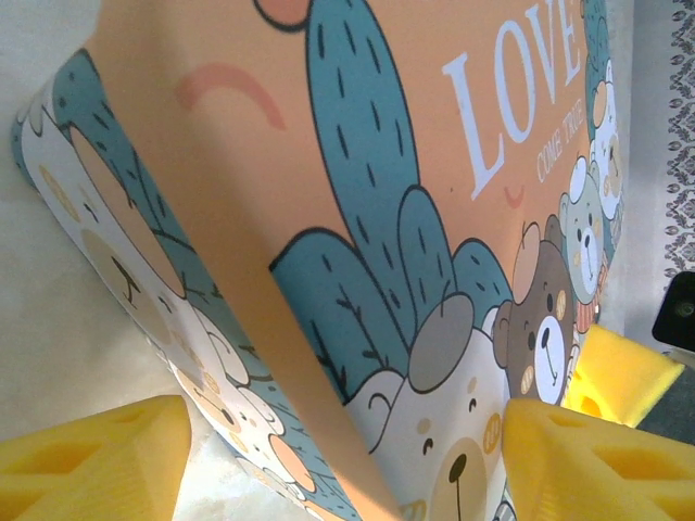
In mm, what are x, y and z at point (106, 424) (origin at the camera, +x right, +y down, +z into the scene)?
(-42, 29, 76)

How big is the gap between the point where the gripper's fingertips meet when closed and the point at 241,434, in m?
0.025

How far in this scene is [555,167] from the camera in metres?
0.113

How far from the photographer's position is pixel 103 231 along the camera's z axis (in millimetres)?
77

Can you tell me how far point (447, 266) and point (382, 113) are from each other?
28 mm

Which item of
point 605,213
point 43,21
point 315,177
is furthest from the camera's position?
point 605,213

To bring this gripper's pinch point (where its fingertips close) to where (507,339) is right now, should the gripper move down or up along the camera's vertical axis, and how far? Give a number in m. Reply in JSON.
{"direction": "up", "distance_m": 0.018}

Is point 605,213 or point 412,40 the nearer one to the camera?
point 412,40

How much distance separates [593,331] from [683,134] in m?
0.607

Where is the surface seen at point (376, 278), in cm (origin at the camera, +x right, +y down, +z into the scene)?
(0.5, 0.2, 6.1)

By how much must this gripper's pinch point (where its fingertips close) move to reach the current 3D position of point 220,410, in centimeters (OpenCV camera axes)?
(-2.8, 0.0, 0.5)

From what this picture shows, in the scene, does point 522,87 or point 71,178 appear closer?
point 71,178

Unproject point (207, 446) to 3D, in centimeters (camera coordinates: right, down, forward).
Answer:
(-3.8, 5.3, 12.3)

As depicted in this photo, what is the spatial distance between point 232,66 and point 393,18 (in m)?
0.028

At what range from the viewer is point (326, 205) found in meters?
0.054

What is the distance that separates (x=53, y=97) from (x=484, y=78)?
0.235ft

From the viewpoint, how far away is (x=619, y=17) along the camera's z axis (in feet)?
1.654

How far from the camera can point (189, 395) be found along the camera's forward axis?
4.58 inches

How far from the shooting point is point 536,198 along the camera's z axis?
0.340ft

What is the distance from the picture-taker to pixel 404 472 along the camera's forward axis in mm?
66

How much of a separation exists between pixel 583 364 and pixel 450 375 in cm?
11.4

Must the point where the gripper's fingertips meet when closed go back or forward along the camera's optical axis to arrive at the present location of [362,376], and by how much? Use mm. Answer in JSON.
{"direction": "back", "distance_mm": 36}

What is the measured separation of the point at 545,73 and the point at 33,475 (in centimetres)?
12.9

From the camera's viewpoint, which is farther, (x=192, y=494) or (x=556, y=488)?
(x=192, y=494)

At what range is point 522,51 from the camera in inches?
3.65

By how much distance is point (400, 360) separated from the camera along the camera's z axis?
0.063 metres

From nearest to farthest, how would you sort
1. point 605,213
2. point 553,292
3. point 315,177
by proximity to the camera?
point 315,177 < point 553,292 < point 605,213
